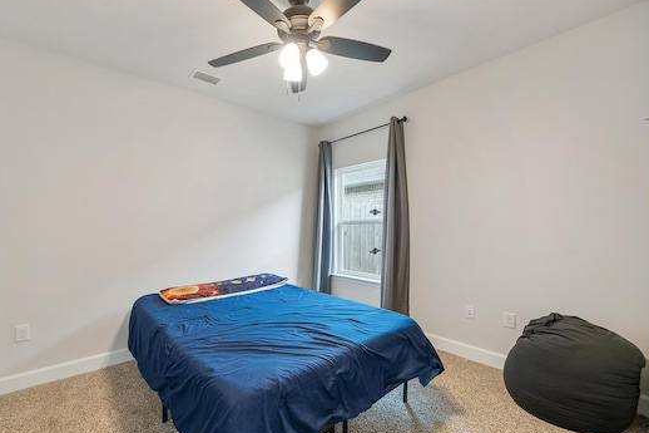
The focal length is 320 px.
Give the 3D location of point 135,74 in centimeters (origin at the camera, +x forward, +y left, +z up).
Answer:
(268, 164, 121)

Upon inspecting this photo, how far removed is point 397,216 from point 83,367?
9.92 ft

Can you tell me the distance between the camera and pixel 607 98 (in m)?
2.24

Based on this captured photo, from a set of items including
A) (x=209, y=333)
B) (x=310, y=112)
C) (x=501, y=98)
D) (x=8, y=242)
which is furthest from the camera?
(x=310, y=112)

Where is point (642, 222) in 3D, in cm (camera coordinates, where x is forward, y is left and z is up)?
(210, -190, -5)

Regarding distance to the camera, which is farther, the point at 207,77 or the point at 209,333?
the point at 207,77

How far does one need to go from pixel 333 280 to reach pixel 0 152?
129 inches

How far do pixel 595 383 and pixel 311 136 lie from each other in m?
3.46

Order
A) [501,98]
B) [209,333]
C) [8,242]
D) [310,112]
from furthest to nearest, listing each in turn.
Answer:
[310,112] > [501,98] > [8,242] > [209,333]

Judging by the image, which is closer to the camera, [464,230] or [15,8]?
[15,8]

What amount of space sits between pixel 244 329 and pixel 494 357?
2062mm

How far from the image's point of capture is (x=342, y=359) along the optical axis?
1.50m

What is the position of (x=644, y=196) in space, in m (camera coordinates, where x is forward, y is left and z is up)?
(2.10, -1.90, 0.11)

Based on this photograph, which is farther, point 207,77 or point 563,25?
point 207,77

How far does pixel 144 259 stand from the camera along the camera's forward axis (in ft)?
8.78

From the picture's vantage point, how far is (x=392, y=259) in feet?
10.4

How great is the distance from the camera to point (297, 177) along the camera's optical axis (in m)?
3.97

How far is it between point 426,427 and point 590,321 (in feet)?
4.41

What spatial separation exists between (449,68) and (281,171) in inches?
77.1

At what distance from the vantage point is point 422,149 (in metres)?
3.16

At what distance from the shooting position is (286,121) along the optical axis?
389 centimetres

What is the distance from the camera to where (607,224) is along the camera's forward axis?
7.24ft

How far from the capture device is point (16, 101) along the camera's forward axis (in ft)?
6.95
